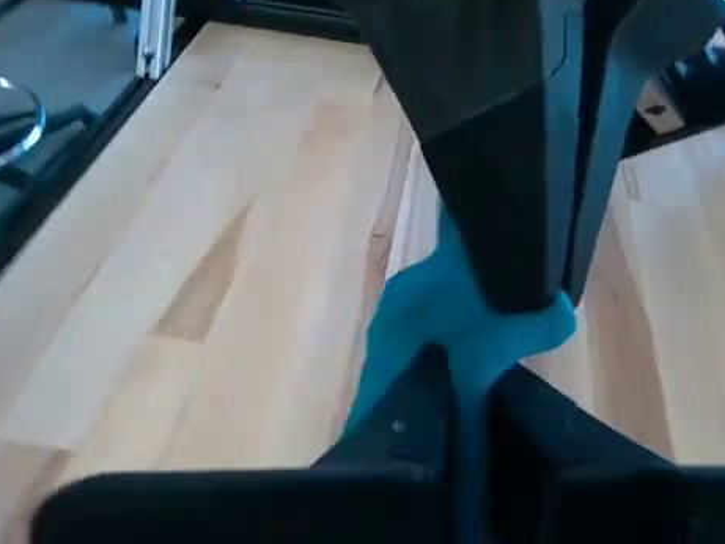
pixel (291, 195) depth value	15 in
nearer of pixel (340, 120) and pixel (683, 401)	pixel (683, 401)
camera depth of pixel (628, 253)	14 in
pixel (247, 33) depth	21 in
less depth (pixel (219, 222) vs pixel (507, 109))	pixel (507, 109)
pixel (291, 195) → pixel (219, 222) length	2 in
